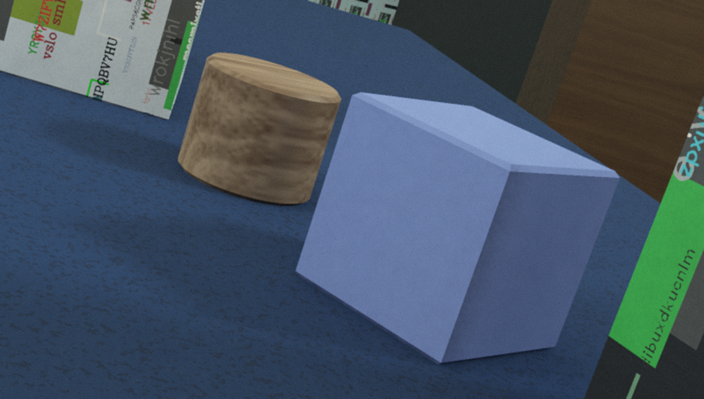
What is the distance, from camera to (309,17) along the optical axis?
2.769 feet

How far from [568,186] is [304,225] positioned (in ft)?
0.308

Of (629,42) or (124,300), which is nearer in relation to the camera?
(124,300)

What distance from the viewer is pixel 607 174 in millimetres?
307

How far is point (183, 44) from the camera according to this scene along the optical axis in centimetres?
42.3

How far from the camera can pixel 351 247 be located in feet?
0.992

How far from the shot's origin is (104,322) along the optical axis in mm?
250

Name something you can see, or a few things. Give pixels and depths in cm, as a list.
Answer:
- cylinder (258,130): 36.1 cm

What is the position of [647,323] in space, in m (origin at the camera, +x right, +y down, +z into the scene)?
(0.061, 0.025, 0.254)

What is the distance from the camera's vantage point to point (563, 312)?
318 millimetres

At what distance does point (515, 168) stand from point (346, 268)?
0.173 feet

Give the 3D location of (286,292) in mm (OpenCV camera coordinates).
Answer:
(-16, 23, 301)

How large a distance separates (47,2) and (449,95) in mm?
329

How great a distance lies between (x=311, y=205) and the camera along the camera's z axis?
38.4 centimetres

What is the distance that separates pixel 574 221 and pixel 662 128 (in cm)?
223.6

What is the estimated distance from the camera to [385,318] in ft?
0.969

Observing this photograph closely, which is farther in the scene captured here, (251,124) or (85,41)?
(85,41)

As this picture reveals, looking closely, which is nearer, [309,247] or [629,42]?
[309,247]
